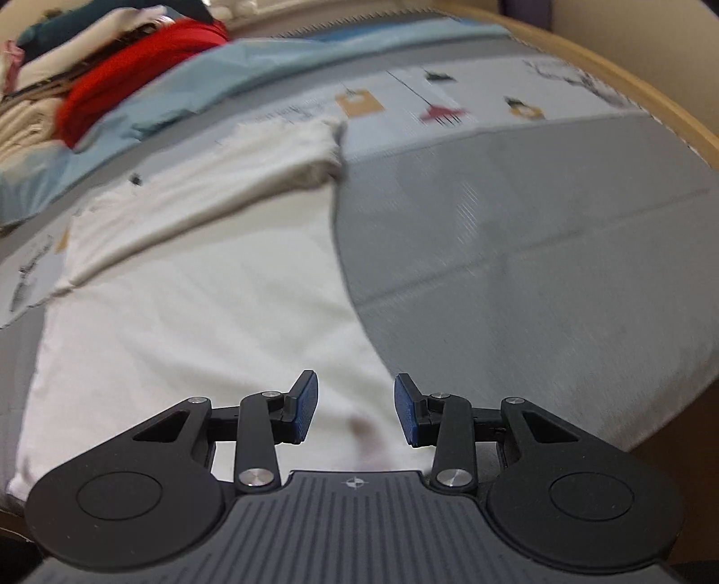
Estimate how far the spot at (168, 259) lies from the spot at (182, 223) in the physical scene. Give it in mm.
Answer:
54 mm
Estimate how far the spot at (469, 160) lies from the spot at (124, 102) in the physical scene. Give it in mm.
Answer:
888 mm
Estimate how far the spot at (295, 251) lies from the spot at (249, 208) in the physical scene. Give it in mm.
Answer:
107 mm
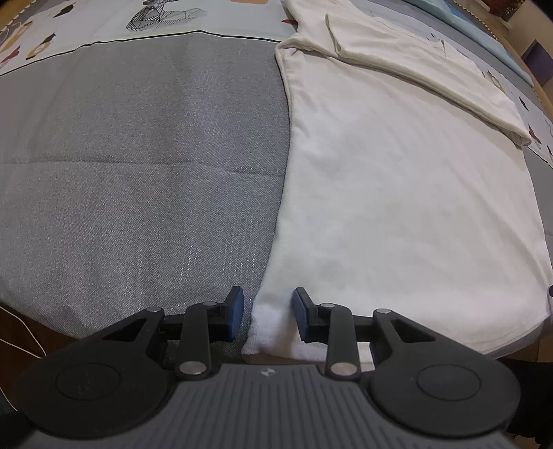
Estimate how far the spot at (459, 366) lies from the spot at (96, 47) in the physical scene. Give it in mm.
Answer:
447 mm
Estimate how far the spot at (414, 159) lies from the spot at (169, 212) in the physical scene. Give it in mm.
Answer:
225 mm
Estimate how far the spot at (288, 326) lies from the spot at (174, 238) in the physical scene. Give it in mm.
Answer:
96 mm
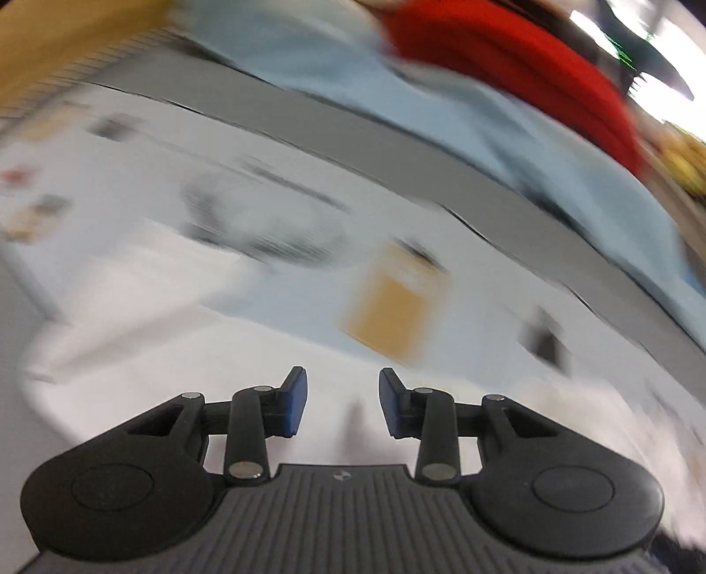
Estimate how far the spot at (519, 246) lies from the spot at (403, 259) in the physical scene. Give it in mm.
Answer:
176 mm
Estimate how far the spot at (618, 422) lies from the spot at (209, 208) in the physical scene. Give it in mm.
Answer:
500 mm
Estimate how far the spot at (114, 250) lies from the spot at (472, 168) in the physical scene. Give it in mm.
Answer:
479 mm
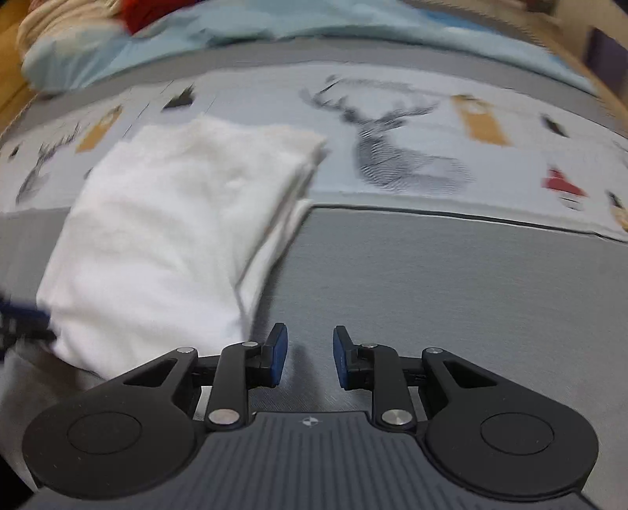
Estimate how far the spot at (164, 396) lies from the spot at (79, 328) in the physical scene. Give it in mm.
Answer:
170 mm
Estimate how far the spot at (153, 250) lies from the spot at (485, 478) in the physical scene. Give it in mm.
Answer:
220 mm
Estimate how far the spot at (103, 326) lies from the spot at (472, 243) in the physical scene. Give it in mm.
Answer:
293 mm
